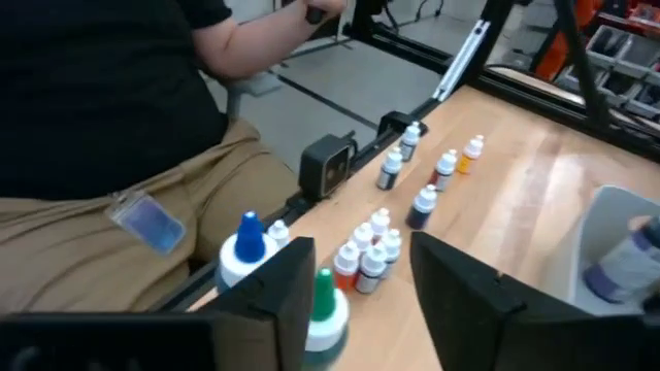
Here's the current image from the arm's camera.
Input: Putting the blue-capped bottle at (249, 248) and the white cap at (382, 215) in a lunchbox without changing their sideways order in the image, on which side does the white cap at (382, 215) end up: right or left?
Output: right
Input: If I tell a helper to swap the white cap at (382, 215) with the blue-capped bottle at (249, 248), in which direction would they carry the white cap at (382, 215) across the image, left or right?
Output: left
